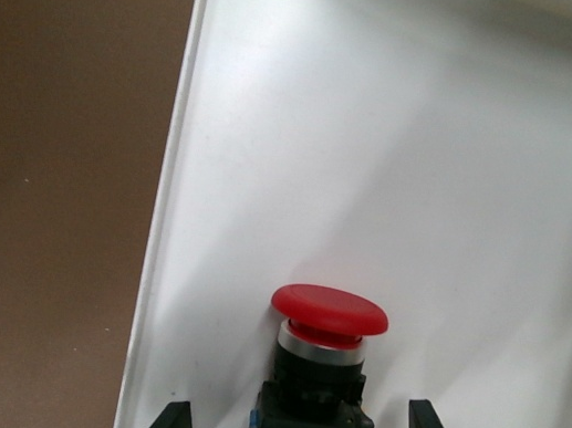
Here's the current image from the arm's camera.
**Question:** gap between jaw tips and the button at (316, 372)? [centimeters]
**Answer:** Approximately 4.3 centimeters

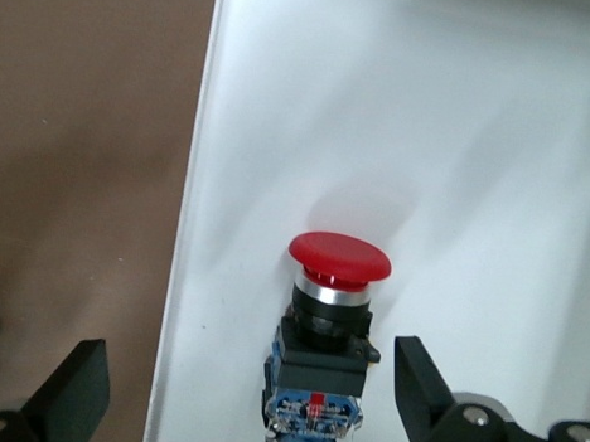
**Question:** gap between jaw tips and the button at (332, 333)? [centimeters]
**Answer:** Approximately 3.1 centimeters

